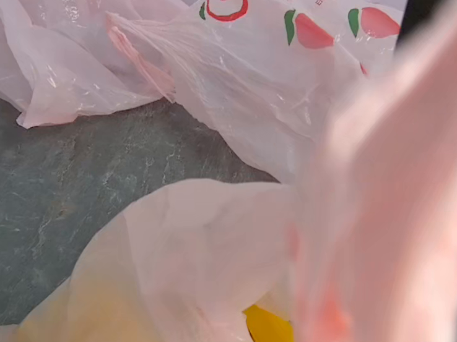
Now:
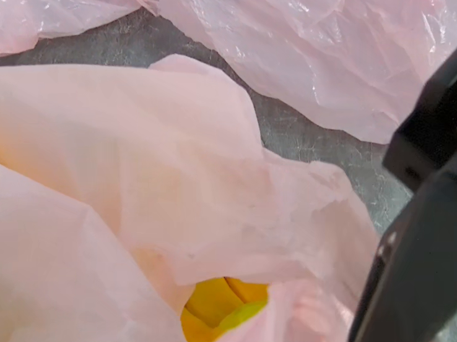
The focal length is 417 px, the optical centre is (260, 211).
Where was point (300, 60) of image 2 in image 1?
[279, 138]
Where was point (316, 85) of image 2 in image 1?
[292, 159]
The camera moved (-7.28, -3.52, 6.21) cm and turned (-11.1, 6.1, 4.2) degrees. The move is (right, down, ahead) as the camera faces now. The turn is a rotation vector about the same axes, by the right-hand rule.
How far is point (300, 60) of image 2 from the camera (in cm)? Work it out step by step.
Match in image 1: (279, 138)
Lens distortion: small, but non-square pixels can throw off triangulation
Depth by eye ≈ 38.0 cm
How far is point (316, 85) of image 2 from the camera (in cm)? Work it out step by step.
Match in image 1: (292, 159)
Lens distortion: small, but non-square pixels can throw off triangulation
Depth by eye ≈ 38.7 cm
